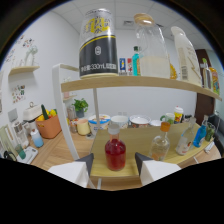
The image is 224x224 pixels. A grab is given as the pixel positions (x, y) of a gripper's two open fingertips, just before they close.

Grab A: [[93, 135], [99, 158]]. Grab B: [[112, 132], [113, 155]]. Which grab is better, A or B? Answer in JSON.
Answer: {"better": "B", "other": "misses"}

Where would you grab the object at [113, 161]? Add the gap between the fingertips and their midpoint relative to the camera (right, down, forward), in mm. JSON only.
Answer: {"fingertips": [[102, 141], [127, 143]], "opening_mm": 42, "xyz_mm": [4, 49, 136]}

